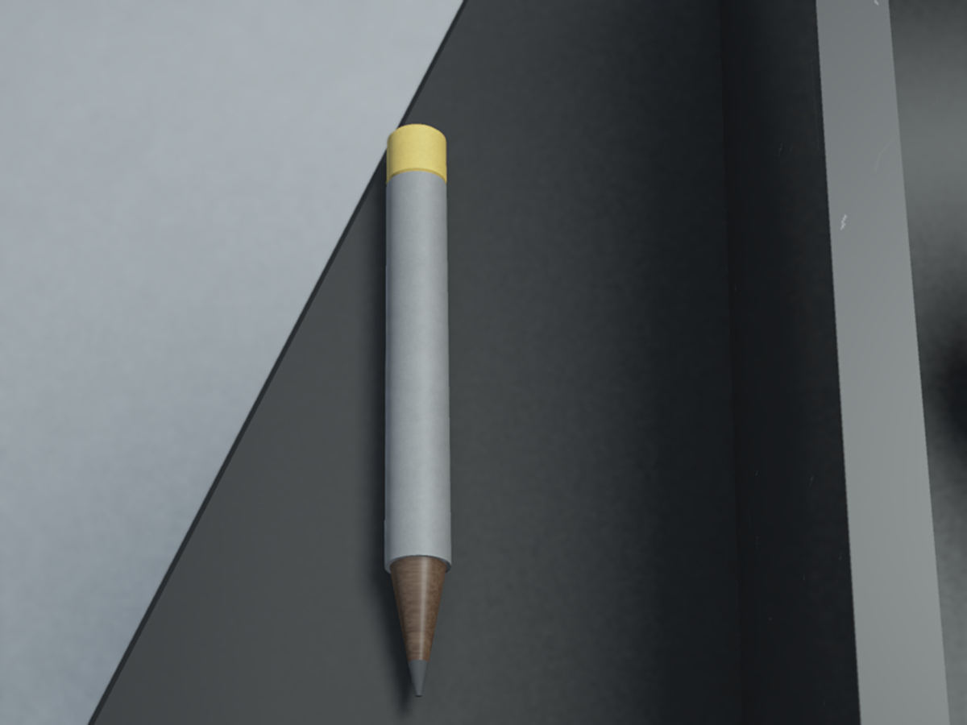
Input: does the spot at pixel (824, 160) sit further than 20 cm away from the lens
Reply YES or NO.
Output: YES.
Input: quick check: the spot at pixel (859, 23) or the spot at pixel (392, 509) closer to cam? Reply in plain English.
Output: the spot at pixel (859, 23)
Input: Could you estimate how far the marker at (417, 387) is from the camera? Reply in plain English.
Output: Its depth is about 43.3 cm.
Input: Depth to the spot at pixel (857, 60), please. Reply in plain English.
Output: 34.9 cm from the camera.
Input: ok so the spot at pixel (803, 609) and the spot at pixel (586, 232), which one is further away from the camera in this shot
Reply in plain English.
Output: The spot at pixel (586, 232), it's more distant.
Input: If I'm looking through this camera, how far away is the spot at pixel (790, 420)? Reply in plain English.
Output: Around 36.5 cm.
Input: How far do you reckon the spot at pixel (824, 160) is from the marker at (417, 387)? Reply in plain English.
Output: About 12.9 cm, straight-line.
